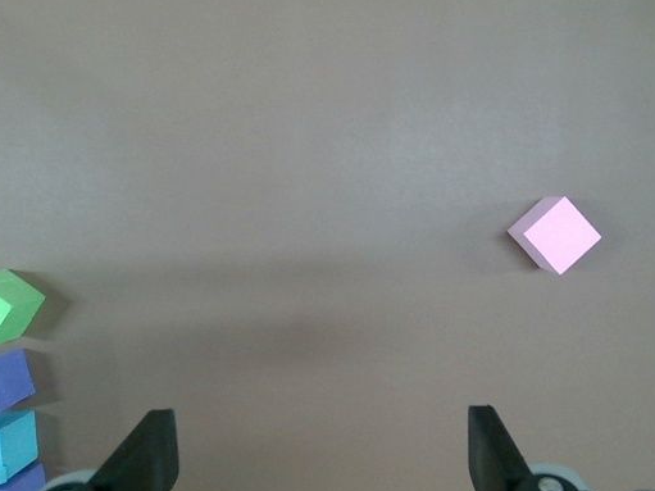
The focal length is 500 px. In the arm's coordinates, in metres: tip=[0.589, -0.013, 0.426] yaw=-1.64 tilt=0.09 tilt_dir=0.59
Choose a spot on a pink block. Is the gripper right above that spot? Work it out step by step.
Pink block: pixel (556, 236)
Spot straight below the gripper: (364, 266)
Error right in the image ≈ 0.204 m
Error up in the image ≈ 0.037 m
Image right, in the arm's axes = (cos(yaw), sin(yaw)) = (cos(-1.64), sin(-1.64)) = (-0.069, -0.998)
Image up, in the arm's axes = (-sin(yaw), cos(yaw)) = (0.998, -0.069)
Move = error right · image right + error up · image up = 0.204 · (-0.069, -0.998) + 0.037 · (0.998, -0.069) = (0.023, -0.206) m
Goal = tip + move = (0.589, -0.013) + (0.023, -0.206) = (0.612, -0.219) m
Length of the move = √(0.023² + (-0.206)²) = 0.207 m
Lined up (within 0.02 m)? 0.207 ≥ 0.02, so no
